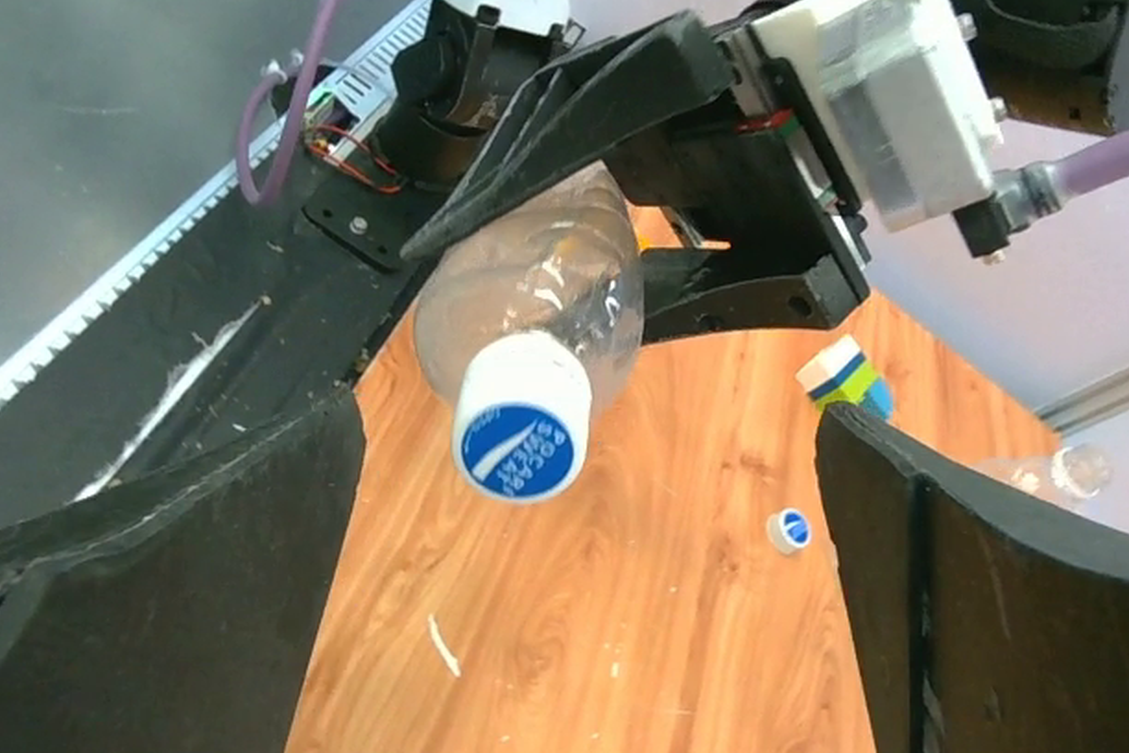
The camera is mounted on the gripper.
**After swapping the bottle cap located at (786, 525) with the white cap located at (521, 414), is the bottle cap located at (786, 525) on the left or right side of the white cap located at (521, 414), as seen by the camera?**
left

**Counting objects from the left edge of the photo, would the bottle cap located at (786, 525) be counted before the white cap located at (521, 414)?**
no

